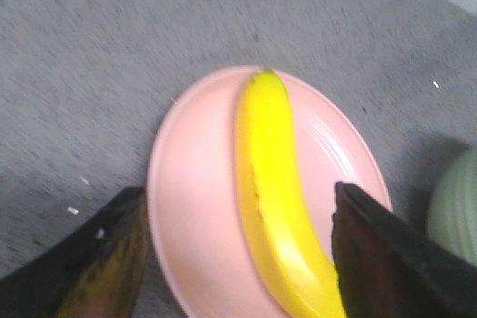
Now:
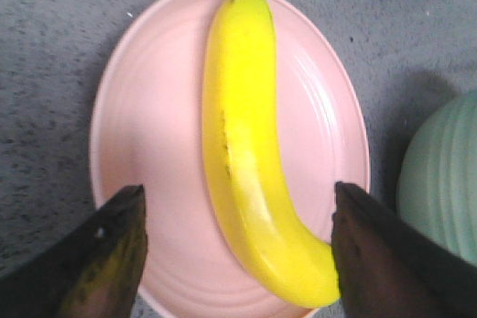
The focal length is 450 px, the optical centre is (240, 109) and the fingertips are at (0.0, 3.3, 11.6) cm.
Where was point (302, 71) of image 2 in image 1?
[320, 136]
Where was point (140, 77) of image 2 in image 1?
[185, 147]
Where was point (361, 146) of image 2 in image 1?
[382, 200]
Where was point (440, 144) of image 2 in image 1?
[455, 191]
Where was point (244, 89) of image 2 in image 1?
[268, 146]
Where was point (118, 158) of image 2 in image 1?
[171, 211]
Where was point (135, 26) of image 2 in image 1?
[177, 105]
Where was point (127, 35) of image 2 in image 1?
[173, 111]
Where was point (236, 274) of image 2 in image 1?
out of view
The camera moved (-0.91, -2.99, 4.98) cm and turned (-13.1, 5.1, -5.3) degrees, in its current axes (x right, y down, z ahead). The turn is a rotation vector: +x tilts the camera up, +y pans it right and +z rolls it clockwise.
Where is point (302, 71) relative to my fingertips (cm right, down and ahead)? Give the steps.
Match in image 1: (320, 136)
Lens distortion: small
Corrected for the turn = (320, 136) rotated by (13.1, -5.1, 5.3) degrees = (282, 38)
Shift in y = 38 - 71 = -33 px
Pixels from centre = 38 - 109 = -71 px
Depth = (focal length * move down - pixels from centre * move ahead) / shift = (450 * (-2.99) - (-71) * 4.98) / (-33) = (-1345.5 - (-353.58)) / (-33) = -991.92 / (-33) = 30.1 cm
Right of the camera = (x - centre x) * depth / focal length = (302 - 240) * 30.1 / 450 = 4.1 cm
Down from the camera = (y - centre y) * depth / focal length = (71 - 109) * 30.1 / 450 = -2.5 cm
Offset = (right, down, depth) - fingertips = (4.1, -2.5, 30.1) - (0.0, 3.3, 11.6) = (4.1, -5.8, 18.5) cm
Would the fingertips close on that exact spot? no
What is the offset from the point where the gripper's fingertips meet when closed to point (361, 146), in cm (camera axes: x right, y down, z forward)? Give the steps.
Match in image 1: (382, 200)
Lens distortion: small
Corrected for the turn = (382, 200) rotated by (13.1, -5.1, 5.3) degrees = (332, 105)
Shift in y = 105 - 146 = -41 px
Pixels from centre = 105 - 109 = -4 px
Depth = (focal length * move down - pixels from centre * move ahead) / shift = (450 * (-2.99) - (-4) * 4.98) / (-41) = (-1345.5 - (-19.92)) / (-41) = -1325.58 / (-41) = 32.3 cm
Right of the camera = (x - centre x) * depth / focal length = (361 - 240) * 32.3 / 450 = 8.7 cm
Down from the camera = (y - centre y) * depth / focal length = (146 - 109) * 32.3 / 450 = 2.7 cm
Offset = (right, down, depth) - fingertips = (8.7, 2.7, 32.3) - (0.0, 3.3, 11.6) = (8.7, -0.6, 20.7) cm
Would the fingertips close on that exact spot? no
